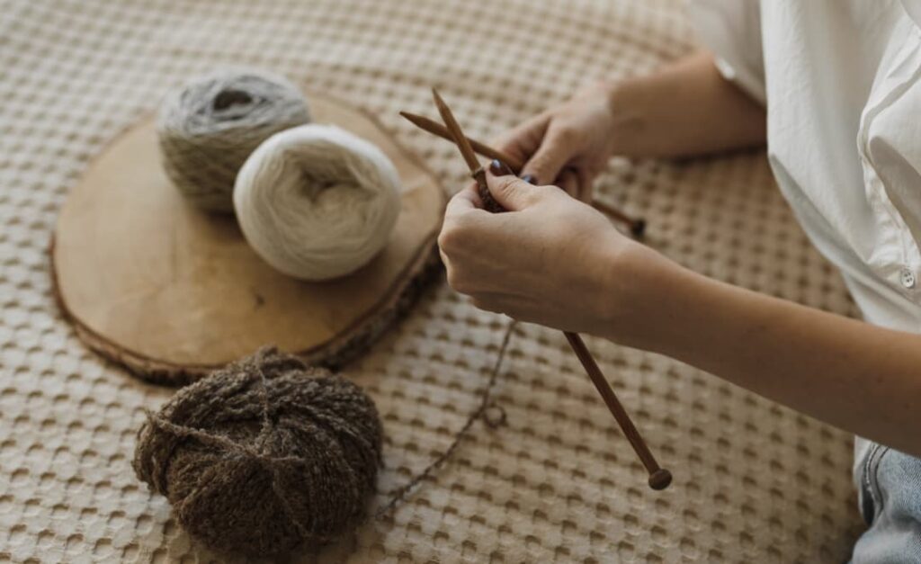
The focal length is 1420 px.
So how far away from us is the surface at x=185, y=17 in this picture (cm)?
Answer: 100.1
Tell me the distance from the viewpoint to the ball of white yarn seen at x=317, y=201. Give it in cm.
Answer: 82.2
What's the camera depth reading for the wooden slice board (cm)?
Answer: 83.4
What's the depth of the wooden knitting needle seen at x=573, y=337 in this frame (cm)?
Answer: 70.7
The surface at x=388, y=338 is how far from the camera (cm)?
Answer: 82.9
